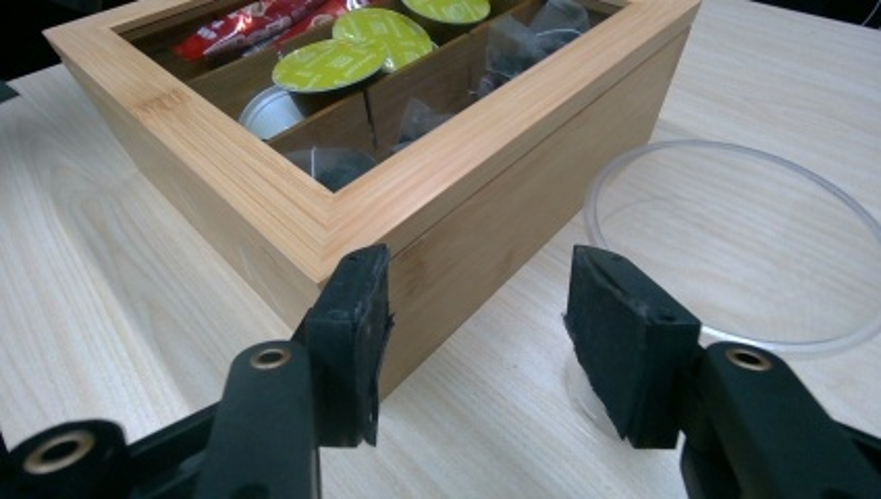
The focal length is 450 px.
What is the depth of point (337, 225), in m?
0.127
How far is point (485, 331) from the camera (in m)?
0.202
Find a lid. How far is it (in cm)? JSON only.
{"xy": [331, 63], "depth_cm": 19.9}
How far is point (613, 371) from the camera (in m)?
0.080
